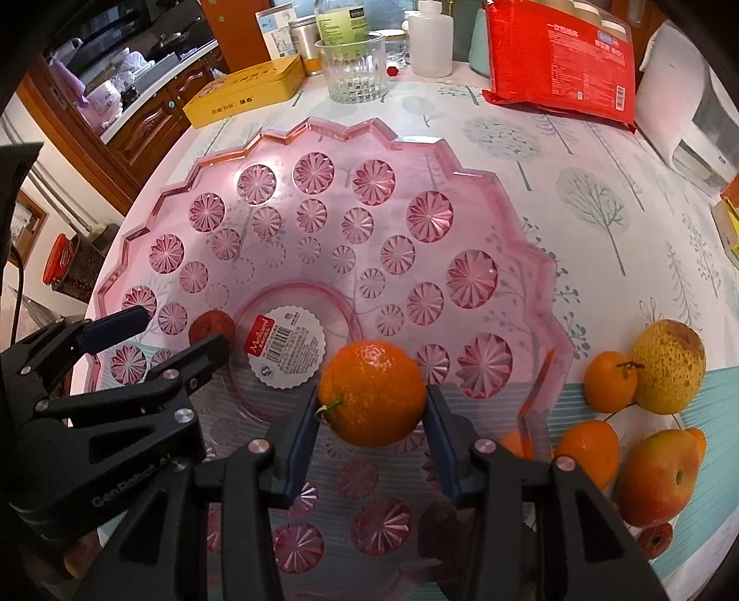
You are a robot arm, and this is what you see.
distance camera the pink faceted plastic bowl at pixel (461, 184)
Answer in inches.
5.1
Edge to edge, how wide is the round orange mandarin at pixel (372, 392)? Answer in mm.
42
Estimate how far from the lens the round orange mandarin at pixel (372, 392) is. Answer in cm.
9.9
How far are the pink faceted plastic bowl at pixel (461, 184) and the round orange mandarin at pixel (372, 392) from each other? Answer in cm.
10.9
